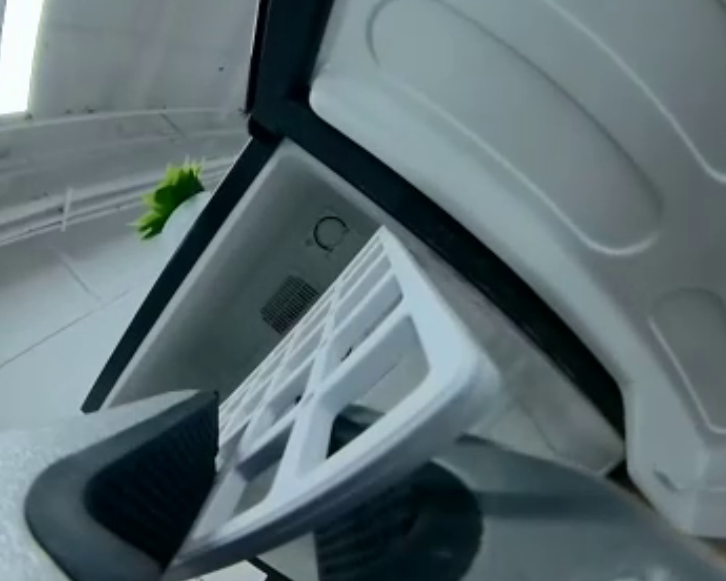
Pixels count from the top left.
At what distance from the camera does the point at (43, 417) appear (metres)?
Around 1.23 metres.
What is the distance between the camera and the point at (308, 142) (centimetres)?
Approximately 16 centimetres.
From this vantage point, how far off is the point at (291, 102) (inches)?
It's roughly 6 inches from the lens.
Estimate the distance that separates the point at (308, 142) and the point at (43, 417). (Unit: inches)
Approximately 89 inches.
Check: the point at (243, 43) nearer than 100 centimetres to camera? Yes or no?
No
